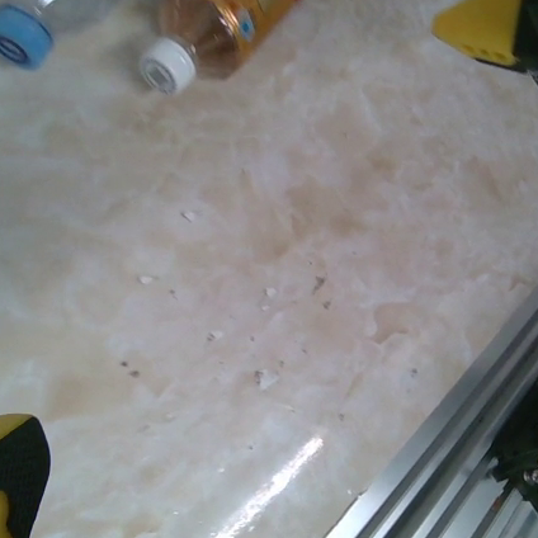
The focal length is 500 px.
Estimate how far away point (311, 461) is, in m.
0.32
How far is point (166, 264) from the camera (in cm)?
30.7
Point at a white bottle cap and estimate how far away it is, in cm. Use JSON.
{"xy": [166, 64], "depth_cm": 29.2}
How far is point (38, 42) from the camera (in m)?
0.27
